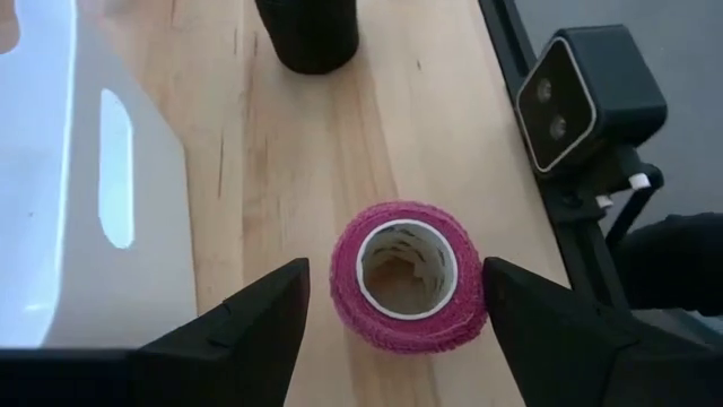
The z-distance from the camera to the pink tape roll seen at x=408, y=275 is 0.160 metres.
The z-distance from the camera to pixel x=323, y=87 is 0.200 metres.
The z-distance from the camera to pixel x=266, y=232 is 0.171 metres.
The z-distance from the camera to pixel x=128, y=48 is 0.221 metres.
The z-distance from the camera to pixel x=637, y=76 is 0.123 metres.
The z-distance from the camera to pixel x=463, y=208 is 0.169 metres.
